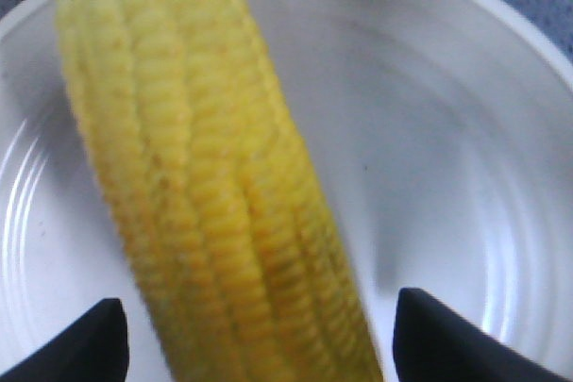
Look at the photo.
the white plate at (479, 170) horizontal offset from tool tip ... 58 mm right
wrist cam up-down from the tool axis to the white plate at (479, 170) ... 35 mm up
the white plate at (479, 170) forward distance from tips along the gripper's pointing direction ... 18 mm
